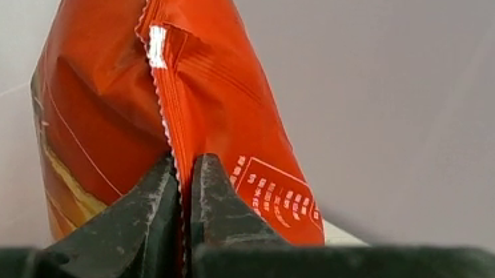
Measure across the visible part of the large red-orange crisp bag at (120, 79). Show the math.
Real span ≈ 6.8 cm
Opposite edges: (37, 113), (246, 30)
Span in pixels = √((246 - 37)² + (113 - 30)²) = 225 px
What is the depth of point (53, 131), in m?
0.15
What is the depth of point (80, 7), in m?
0.14
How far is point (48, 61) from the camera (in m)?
0.15
